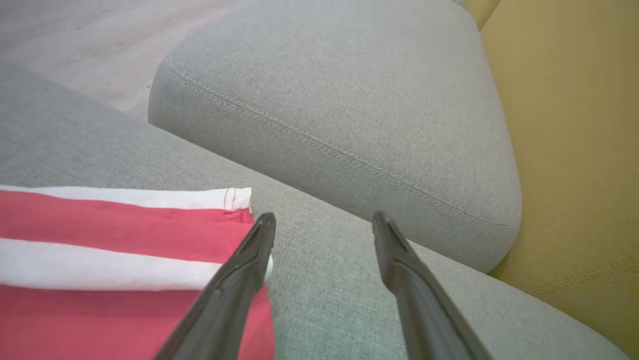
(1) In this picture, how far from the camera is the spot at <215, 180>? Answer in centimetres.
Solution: 20.0
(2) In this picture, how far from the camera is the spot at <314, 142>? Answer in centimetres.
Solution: 30.2
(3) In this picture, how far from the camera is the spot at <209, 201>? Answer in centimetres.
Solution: 17.0
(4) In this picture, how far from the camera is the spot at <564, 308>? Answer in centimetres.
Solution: 30.4
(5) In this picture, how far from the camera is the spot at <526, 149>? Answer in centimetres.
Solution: 42.6
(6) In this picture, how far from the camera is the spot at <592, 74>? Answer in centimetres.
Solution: 36.2
